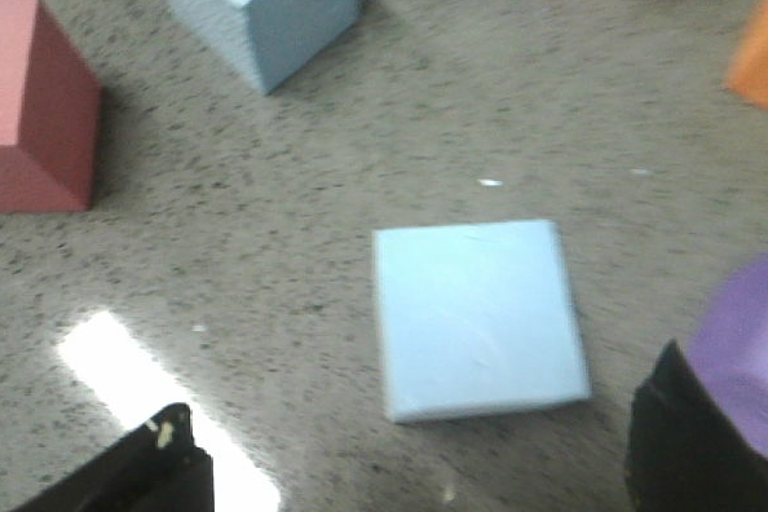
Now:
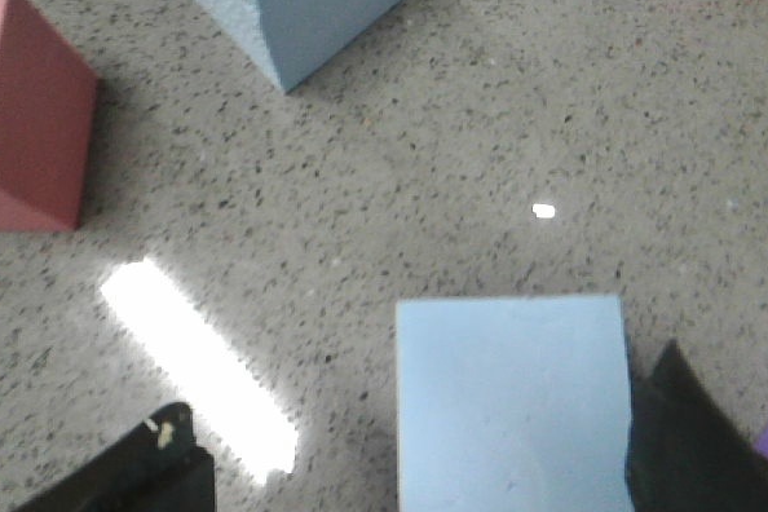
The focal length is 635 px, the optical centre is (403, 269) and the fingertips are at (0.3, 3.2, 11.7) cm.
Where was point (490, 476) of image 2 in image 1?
[459, 359]
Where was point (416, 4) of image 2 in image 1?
[370, 23]
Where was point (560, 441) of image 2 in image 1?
[512, 329]
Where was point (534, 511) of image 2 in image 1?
[497, 383]
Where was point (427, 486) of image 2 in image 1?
[411, 369]
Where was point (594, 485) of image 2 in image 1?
[543, 361]
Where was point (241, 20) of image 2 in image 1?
[227, 29]
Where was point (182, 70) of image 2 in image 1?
[175, 78]
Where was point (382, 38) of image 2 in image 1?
[343, 50]
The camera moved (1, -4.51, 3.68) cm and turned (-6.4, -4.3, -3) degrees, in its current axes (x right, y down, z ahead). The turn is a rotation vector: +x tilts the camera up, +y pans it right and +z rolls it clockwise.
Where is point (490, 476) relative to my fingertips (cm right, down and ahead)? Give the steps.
In image 1: (459, 359)
Lens distortion: small
Without the rotation = (459, 359) rotated by (6.4, 4.3, 3) degrees = (504, 292)
Disparity in y = 292 − 476 = -184 px
Pixels from centre = 292 − 269 = 23 px
Depth = (focal length × move down − pixels from centre × move ahead) / disparity = (635 × (-4.51) − 23 × 3.68) / (-184) = (-2863.85 − 84.64) / (-184) = -2948.49 / (-184) = 16.0 cm
Right of the camera = (x − centre x) × depth / focal length = (490 − 403) × 16.0 / 635 = 2.2 cm
Down from the camera = (y − centre y) × depth / focal length = (476 − 269) × 16.0 / 635 = 5.2 cm
From the fingertips = (right, down, depth) − fingertips = (2.2, 5.2, 16.0) − (0.3, 3.2, 11.7) = (1.9, 2.0, 4.3) cm
Between the fingers? no
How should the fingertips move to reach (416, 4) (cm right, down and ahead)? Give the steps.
In image 1: (370, 23)
Lens distortion: small
Without the rotation = (370, 23) rotated by (6.4, 4.3, 3) degrees = (433, -63)
Disparity in y = -63 − 4 = -67 px
Pixels from centre = -63 − 269 = -332 px
Depth = (focal length × move down − pixels from centre × move ahead) / disparity = (635 × (-4.51) − (-332) × 3.68) / (-67) = (-2863.85 − (-1221.76)) / (-67) = -1642.09 / (-67) = 24.5 cm
Right of the camera = (x − centre x) × depth / focal length = (416 − 403) × 24.5 / 635 = 0.5 cm
Down from the camera = (y − centre y) × depth / focal length = (4 − 269) × 24.5 / 635 = -10.2 cm
From the fingertips = (right, down, depth) − fingertips = (0.5, -10.2, 24.5) − (0.3, 3.2, 11.7) = (0.2, -13.4, 12.8) cm
Between the fingers? no
